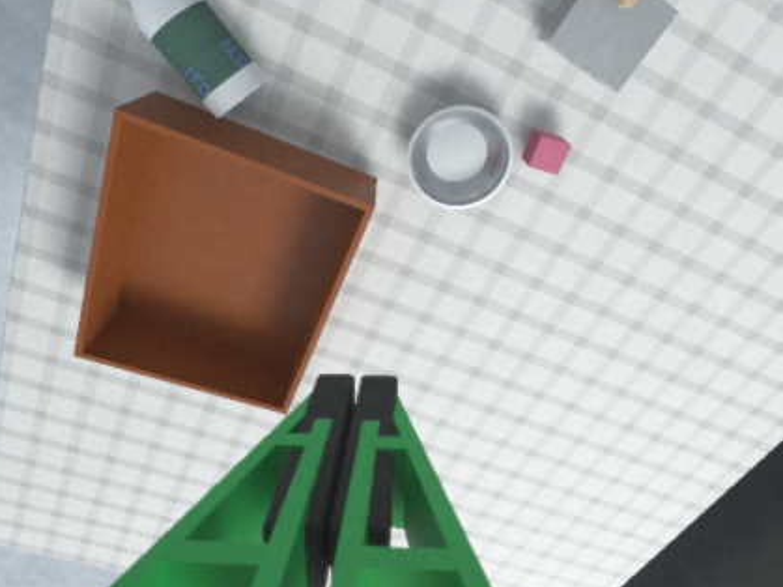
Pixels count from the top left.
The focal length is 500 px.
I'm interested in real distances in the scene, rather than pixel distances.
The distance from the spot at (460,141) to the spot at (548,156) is 7 centimetres.
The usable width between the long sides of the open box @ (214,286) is 17 centimetres.
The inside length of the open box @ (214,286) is 20 centimetres.
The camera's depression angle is 58 deg.
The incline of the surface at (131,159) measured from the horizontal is 90 deg.
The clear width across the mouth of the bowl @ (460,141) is 8 centimetres.
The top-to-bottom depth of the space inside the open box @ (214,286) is 6 centimetres.
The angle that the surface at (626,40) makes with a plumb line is 90 deg.
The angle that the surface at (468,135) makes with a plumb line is 88 deg.
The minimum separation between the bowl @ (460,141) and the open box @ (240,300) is 3 centimetres.
